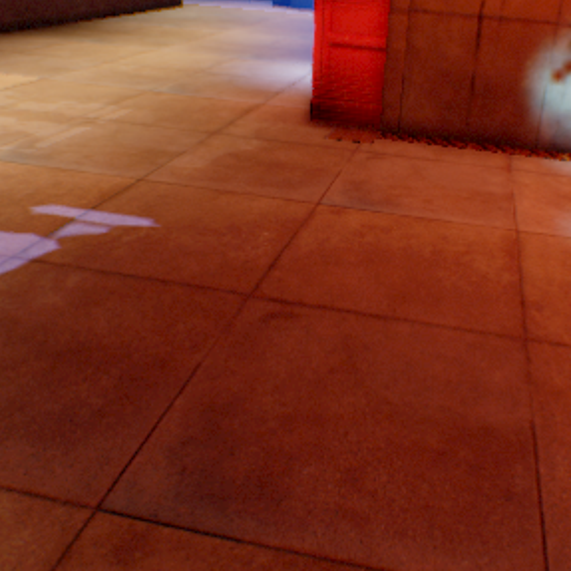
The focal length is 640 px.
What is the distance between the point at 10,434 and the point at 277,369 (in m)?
1.10

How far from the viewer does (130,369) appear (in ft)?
10.2

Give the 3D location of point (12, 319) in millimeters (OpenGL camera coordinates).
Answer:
(-1341, -134, -3470)

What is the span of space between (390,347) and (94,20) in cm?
1350

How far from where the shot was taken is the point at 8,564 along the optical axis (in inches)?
88.4

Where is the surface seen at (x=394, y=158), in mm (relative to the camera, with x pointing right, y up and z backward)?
(1084, 1264, -6015)

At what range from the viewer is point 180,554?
2253 millimetres

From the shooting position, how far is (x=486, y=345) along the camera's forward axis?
326 cm

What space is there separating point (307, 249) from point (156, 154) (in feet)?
7.71

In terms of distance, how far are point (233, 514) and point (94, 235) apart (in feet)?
8.21

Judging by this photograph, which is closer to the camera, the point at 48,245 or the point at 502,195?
the point at 48,245

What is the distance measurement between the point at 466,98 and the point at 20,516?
556 cm

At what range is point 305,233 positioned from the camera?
443cm

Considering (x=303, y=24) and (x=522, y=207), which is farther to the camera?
(x=303, y=24)

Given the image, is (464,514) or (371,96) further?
(371,96)

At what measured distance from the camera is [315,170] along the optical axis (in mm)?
5630

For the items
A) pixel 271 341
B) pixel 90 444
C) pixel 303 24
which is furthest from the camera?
pixel 303 24

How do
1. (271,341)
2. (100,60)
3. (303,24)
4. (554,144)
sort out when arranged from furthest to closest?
(303,24) → (100,60) → (554,144) → (271,341)

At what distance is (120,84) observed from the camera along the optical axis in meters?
8.46

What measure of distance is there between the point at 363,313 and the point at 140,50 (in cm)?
901

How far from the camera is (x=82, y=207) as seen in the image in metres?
4.76

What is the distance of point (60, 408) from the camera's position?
287 cm

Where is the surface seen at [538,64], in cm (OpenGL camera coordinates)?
(258, 226, -597)
